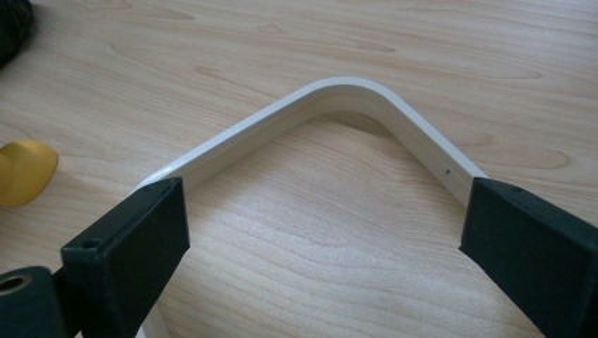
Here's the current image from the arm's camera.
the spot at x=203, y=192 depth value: 19.1 centimetres
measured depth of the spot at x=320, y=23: 25.1 centimetres
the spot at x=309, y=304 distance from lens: 15.6 centimetres
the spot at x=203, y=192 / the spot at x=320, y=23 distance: 16.6 centimetres
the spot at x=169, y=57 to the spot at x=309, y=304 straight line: 21.8 centimetres
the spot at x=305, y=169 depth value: 19.1 centimetres
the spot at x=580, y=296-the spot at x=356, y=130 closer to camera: The spot at x=580, y=296
